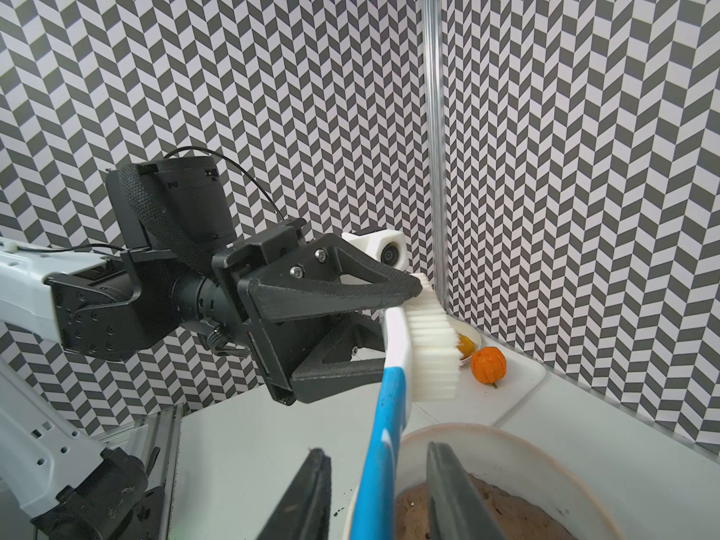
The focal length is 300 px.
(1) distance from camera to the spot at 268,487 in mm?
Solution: 440 mm
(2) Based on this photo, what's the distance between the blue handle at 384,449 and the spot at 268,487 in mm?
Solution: 464 mm
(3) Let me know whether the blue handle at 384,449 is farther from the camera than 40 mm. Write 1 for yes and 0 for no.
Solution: 1
